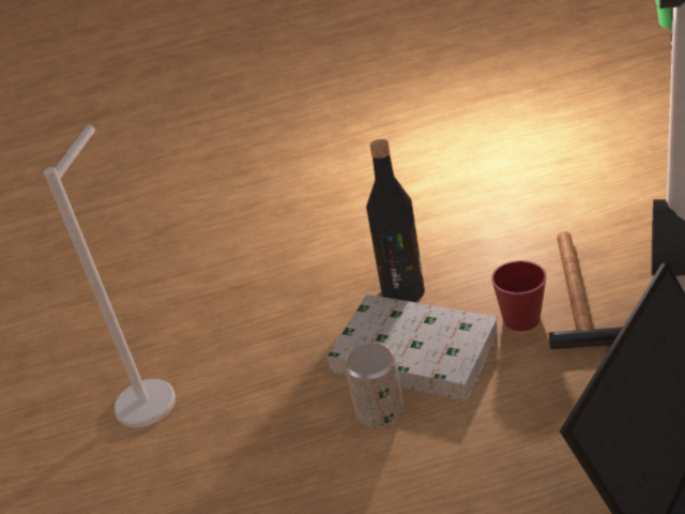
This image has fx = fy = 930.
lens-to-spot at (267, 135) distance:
2.18 m
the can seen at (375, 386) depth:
1.33 m
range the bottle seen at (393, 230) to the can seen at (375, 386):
0.29 m
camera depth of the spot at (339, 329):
1.58 m
